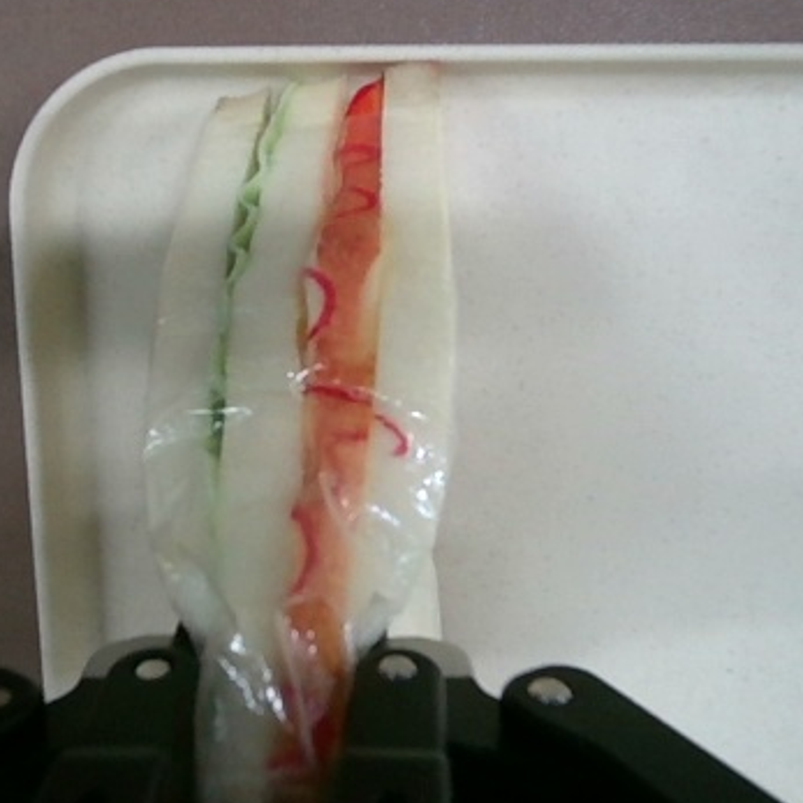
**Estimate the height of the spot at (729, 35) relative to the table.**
It's 0.0 cm up.

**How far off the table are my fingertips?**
The tips are 5.1 cm up.

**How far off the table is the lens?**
It's 20.3 cm up.

